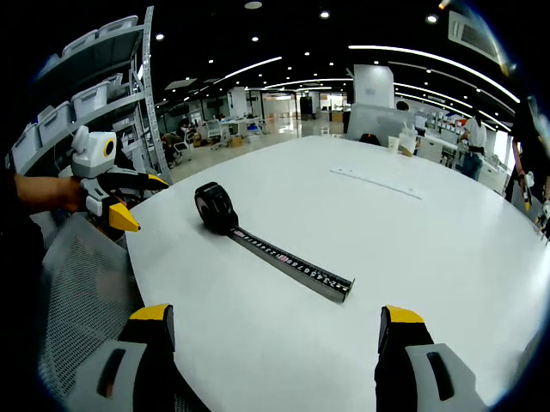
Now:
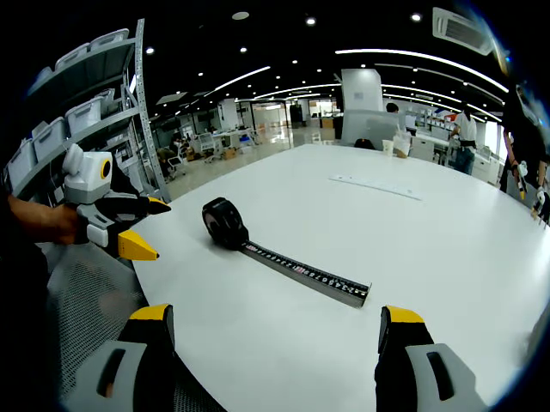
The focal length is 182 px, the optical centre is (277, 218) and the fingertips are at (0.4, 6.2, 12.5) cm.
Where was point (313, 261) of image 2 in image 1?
[298, 252]
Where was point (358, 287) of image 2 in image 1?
[340, 282]
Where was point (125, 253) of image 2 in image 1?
[114, 223]
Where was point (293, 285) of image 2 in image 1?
[275, 274]
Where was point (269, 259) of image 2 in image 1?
[255, 246]
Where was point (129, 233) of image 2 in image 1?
[118, 206]
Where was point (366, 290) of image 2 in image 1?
[349, 285]
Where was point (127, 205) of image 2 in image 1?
[127, 180]
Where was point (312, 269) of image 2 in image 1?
[295, 259]
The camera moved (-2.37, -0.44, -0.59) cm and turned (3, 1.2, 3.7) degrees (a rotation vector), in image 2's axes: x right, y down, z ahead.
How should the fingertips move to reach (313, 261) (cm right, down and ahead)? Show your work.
In image 1: (298, 252)
Lens distortion: small
Without the rotation = (298, 252) rotated by (-3, -1.2, -3.7) degrees = (297, 261)
Shift in x = 297 - 313 = -16 px
Pixels from centre = 297 - 277 = 20 px
Depth = (focal length · move right - pixels from centre · move ahead) / shift = (182 · (-2.37) - 20 · (-0.59)) / (-16) = (-431.34 - (-11.8)) / (-16) = -419.54 / (-16) = 26.2 cm
Right of the camera ≈ 5.3 cm
Down from the camera ≈ 6.4 cm
Offset = (right, down, depth) - fingertips = (5.3, 6.4, 26.2) - (0.4, 6.2, 12.5) = (4.9, 0.2, 13.7) cm
Would the fingertips close on that exact spot? no
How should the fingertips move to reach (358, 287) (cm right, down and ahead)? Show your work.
In image 1: (340, 282)
Lens distortion: too large to triangulate
Depth by eye ≈ 20.2 cm
Right of the camera ≈ 10.2 cm
Down from the camera ≈ 8.8 cm
Offset = (right, down, depth) - fingertips = (10.2, 8.8, 20.2) - (0.4, 6.2, 12.5) = (9.8, 2.6, 7.7) cm
Would the fingertips close on that exact spot? no
